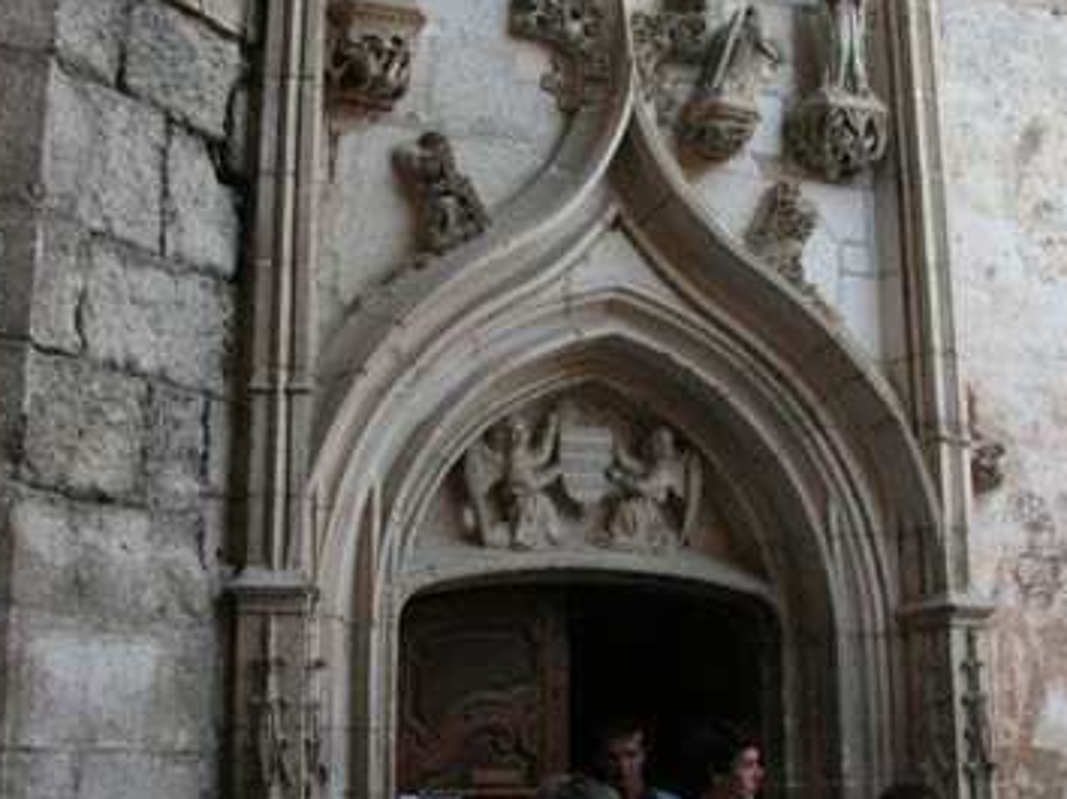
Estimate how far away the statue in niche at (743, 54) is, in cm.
543.0
